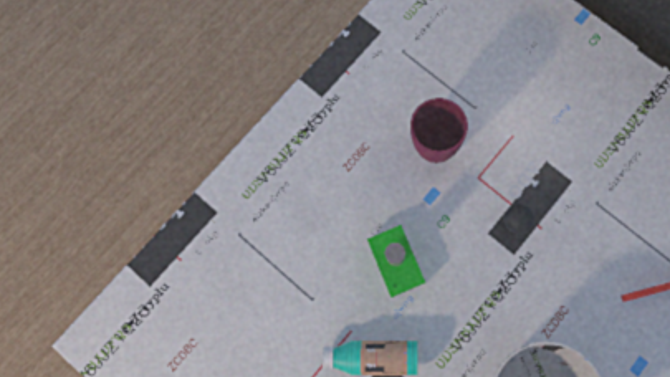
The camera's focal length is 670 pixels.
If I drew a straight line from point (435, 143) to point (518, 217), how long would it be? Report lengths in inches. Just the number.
6.5
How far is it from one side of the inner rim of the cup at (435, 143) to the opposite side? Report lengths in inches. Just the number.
2.8
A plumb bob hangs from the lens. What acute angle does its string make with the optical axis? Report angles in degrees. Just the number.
12
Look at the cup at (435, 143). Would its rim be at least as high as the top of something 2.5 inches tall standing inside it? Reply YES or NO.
YES
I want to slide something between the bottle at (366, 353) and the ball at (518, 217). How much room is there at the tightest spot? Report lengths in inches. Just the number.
7.9
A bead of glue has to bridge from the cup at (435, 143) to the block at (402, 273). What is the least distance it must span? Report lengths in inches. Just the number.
3.9
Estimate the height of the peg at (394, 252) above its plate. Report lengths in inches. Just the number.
2.3
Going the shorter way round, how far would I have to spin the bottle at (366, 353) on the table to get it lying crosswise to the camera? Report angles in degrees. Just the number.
1
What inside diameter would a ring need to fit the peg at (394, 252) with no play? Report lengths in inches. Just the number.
1.0
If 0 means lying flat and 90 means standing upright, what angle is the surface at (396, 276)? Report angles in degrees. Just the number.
1
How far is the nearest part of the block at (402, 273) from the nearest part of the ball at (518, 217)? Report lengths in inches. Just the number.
5.4
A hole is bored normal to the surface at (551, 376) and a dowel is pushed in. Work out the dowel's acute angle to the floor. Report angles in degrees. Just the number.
89
